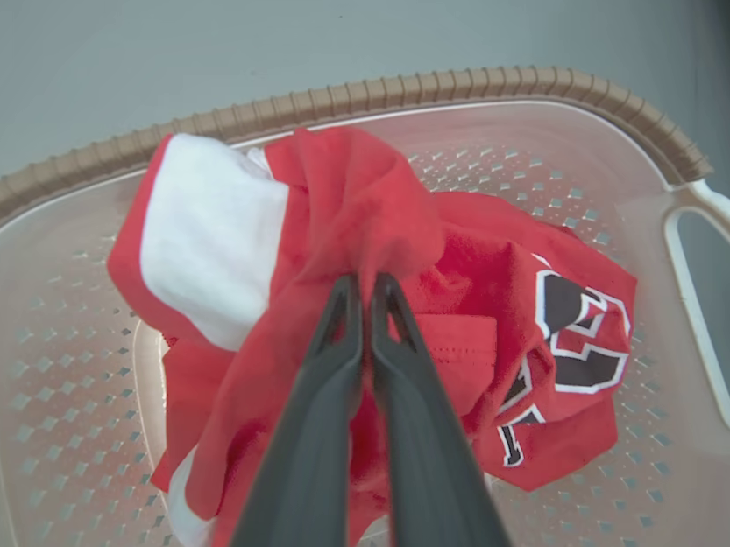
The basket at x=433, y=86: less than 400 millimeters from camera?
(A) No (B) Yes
(B) Yes

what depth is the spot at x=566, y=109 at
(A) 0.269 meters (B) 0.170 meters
(B) 0.170 meters

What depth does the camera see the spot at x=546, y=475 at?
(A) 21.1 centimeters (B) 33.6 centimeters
(A) 21.1 centimeters

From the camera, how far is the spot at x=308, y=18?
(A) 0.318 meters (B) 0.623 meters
(A) 0.318 meters

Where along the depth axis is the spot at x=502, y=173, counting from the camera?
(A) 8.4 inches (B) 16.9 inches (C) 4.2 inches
(A) 8.4 inches

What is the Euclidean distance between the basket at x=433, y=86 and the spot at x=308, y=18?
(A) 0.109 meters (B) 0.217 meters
(B) 0.217 meters

